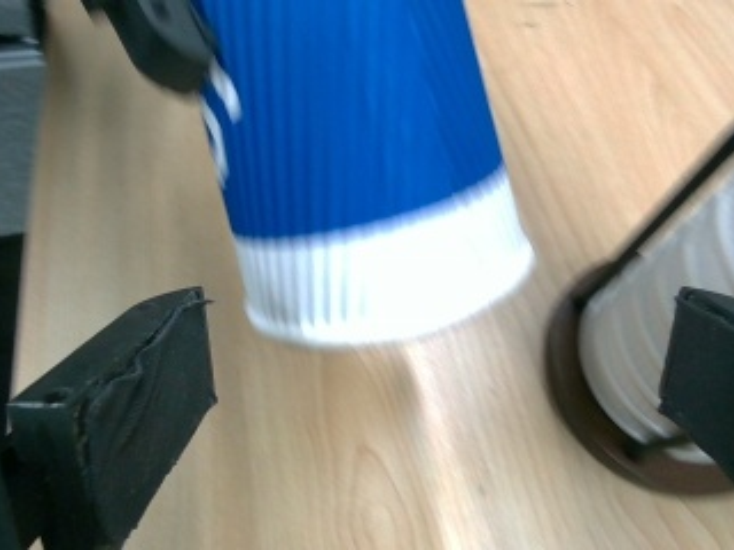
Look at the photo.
(1) How far back from the lens is the spot at pixel (519, 441) (cm)? Round it. Tell me briefly.
Solution: In this image, the depth of the spot at pixel (519, 441) is roughly 20cm.
(2) What's the depth to the spot at pixel (248, 221) (cm)? Round it. Tell me briefly.
Solution: The spot at pixel (248, 221) lies at roughly 11cm from the camera.
(3) Measure the straight-line distance from the spot at pixel (196, 232) to the cup at (365, 173). (in cm) Round it. Tell me briefly.
Solution: The estimated distance from the cup at (365, 173) to the spot at pixel (196, 232) is 16cm.
